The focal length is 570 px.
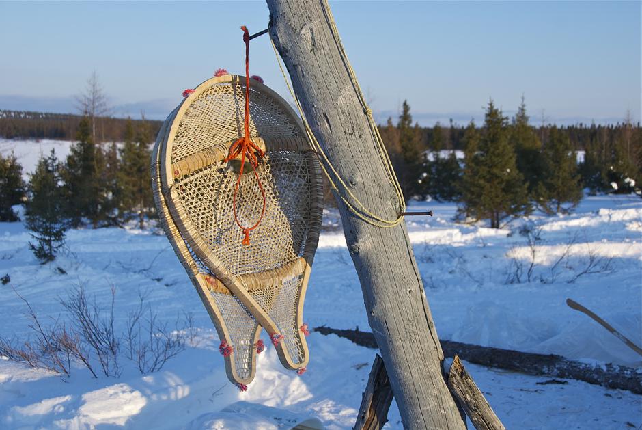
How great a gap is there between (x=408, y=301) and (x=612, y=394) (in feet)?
9.01

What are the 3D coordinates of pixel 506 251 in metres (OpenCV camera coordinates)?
(3.41, 0.67, 10.41)

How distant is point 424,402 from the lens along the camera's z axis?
8.05 ft

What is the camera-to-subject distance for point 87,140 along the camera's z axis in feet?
67.5

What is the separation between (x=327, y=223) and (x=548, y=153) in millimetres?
9707

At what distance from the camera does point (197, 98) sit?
2.67 meters

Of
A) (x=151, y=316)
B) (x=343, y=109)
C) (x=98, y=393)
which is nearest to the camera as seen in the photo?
(x=343, y=109)

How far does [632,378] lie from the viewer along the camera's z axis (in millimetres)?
4285

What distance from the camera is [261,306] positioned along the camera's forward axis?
2873mm

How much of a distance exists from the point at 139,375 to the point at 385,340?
10.0 feet

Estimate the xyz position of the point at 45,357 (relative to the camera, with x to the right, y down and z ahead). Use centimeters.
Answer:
(-255, 131, 523)

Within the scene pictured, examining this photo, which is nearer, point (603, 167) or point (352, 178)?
point (352, 178)

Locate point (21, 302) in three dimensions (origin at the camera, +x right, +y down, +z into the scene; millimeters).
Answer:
(-4948, 1444, 9344)

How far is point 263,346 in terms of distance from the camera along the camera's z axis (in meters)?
2.85

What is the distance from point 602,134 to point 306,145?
4383 centimetres

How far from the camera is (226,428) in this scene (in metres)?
3.10

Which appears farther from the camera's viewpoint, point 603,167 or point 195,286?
point 603,167

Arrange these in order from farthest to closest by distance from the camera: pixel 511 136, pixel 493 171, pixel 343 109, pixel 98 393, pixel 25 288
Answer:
pixel 511 136 → pixel 493 171 → pixel 25 288 → pixel 98 393 → pixel 343 109

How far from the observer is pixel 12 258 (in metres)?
13.0

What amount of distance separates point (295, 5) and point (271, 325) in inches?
58.7

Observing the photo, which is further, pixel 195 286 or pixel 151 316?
pixel 151 316

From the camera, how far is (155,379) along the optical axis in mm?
4508

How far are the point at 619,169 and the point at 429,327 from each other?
90.5ft
